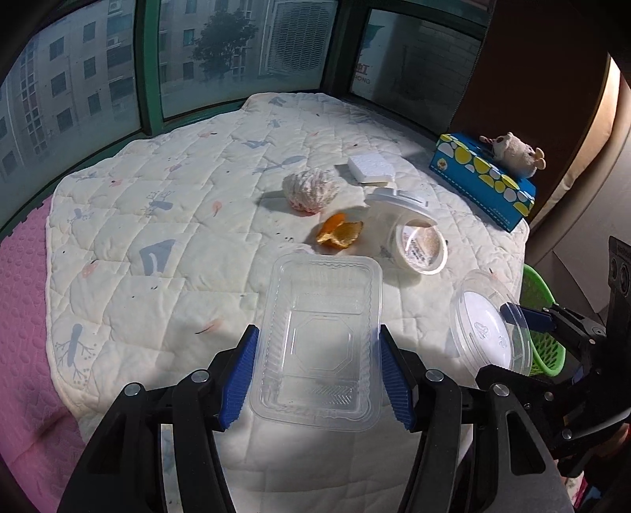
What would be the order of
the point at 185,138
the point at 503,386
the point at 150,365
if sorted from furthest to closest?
the point at 185,138
the point at 150,365
the point at 503,386

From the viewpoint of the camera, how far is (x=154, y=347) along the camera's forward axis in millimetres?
170

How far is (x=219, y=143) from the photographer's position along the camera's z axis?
38.3 centimetres

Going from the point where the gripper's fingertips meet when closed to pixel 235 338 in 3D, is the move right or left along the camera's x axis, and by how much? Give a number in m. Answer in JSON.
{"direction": "left", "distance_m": 0.066}

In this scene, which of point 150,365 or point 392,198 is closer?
point 150,365

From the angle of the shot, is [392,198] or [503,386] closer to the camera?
[503,386]

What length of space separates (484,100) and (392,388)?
62.5 cm

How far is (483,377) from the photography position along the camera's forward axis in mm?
105

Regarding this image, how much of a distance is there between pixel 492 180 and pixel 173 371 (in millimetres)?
530

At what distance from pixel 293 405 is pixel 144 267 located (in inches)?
8.27

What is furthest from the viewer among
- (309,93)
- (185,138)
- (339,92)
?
(339,92)

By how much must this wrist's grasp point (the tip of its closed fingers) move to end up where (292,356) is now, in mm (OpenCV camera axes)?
(-12, 12, -7)

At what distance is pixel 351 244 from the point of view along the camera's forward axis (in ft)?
0.895

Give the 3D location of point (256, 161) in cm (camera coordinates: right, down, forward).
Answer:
(-9.3, -17.0, 35.4)

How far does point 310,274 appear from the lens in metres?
0.136

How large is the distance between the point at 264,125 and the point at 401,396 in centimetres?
53.5

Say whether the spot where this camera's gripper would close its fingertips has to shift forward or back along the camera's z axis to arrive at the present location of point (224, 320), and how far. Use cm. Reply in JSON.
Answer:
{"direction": "forward", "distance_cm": 6.8}

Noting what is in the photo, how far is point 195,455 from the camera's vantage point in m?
0.041

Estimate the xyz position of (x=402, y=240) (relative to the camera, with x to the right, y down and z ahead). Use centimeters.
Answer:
(9.0, -2.9, 23.8)

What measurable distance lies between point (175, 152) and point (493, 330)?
513mm

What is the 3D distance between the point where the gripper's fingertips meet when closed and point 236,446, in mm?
114

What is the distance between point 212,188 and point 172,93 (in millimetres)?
362

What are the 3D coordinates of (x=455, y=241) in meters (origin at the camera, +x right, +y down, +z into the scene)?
(0.206, -0.040, 0.312)

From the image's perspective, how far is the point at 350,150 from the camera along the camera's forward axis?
1.384 ft

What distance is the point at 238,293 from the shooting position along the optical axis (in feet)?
0.713

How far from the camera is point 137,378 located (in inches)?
5.84
